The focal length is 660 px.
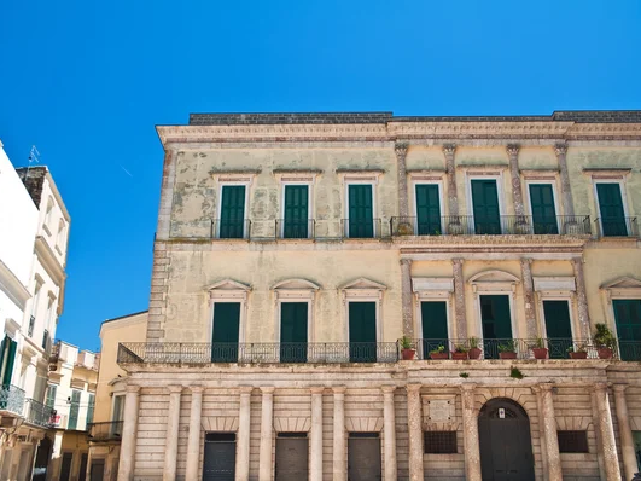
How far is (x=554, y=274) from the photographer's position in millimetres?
22766

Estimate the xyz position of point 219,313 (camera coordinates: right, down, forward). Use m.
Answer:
(-3.52, 2.54, 22.85)

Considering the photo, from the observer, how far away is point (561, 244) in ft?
74.7

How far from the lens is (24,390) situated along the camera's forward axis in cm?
2312

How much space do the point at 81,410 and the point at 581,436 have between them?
84.3 feet

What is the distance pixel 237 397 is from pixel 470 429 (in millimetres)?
7570

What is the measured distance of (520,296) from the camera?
22.5 m

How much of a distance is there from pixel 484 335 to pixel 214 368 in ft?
30.0

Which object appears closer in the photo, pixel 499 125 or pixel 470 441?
pixel 470 441

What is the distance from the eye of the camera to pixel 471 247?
22879mm

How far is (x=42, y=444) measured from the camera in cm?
2806

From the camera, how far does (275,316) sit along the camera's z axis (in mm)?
22640

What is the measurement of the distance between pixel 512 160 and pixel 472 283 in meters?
5.11

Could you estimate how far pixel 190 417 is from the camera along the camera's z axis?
70.4 feet

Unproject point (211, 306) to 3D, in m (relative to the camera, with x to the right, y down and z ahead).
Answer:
(-3.78, 2.29, 22.88)

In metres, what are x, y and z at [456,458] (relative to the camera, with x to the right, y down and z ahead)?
(4.36, 6.96, 20.86)

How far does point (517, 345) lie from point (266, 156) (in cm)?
1129

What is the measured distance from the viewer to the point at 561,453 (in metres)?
20.9

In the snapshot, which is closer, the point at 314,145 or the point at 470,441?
the point at 470,441

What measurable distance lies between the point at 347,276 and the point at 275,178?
4.62 metres
